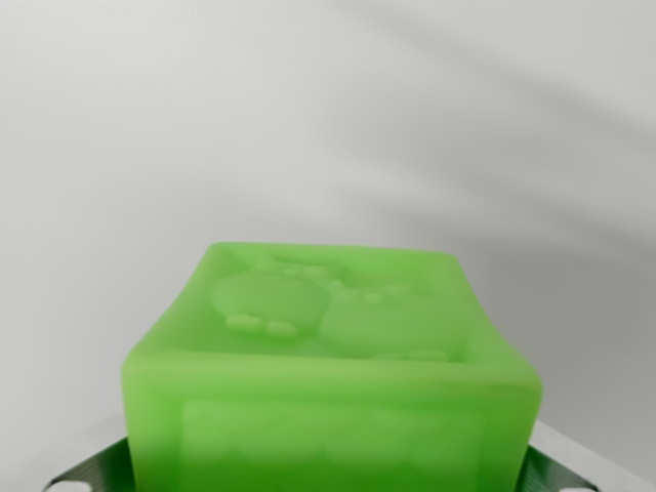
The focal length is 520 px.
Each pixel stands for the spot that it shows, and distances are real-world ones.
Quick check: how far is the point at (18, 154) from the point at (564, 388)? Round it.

The point at (18, 154) and the point at (564, 388) sit about 0.29 meters from each other.

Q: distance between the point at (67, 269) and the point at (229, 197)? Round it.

The actual distance between the point at (67, 269) and the point at (229, 197) is close to 0.09 meters.

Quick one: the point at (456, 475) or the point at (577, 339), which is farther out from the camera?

Between the point at (577, 339) and the point at (456, 475), the more distant from the lens is the point at (577, 339).

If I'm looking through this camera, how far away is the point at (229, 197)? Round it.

Looking through the camera, the point at (229, 197) is about 0.24 meters away.

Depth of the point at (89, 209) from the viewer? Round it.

The range from the camera to the point at (89, 209) is 0.24 meters.

